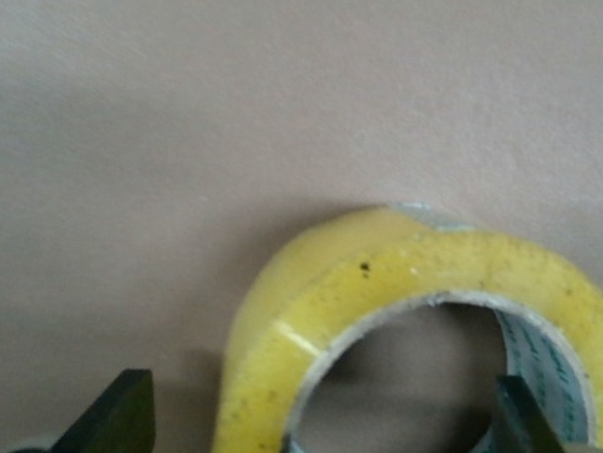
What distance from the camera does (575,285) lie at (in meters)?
0.124

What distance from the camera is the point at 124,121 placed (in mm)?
162

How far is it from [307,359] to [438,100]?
0.289ft

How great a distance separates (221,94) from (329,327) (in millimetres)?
76

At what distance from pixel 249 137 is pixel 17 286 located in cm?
7.5

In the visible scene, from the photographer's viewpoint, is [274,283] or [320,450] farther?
[320,450]

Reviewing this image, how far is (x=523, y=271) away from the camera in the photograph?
0.402ft

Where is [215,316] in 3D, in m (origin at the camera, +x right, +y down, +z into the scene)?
(-0.024, 0.026, 0.172)

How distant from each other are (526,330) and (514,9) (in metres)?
0.095

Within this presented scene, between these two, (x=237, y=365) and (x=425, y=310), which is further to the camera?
(x=425, y=310)

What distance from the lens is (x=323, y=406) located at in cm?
17.6

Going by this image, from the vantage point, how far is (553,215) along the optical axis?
0.175 metres

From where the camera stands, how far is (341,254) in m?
0.128

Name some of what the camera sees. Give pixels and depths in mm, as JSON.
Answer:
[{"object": "tape", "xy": [326, 316], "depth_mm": 122}]

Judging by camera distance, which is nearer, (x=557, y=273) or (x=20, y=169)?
(x=557, y=273)

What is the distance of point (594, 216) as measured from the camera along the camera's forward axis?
0.176 m

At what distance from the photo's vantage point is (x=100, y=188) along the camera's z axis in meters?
0.165

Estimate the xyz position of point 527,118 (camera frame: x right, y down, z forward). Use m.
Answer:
(0.070, -0.033, 0.170)
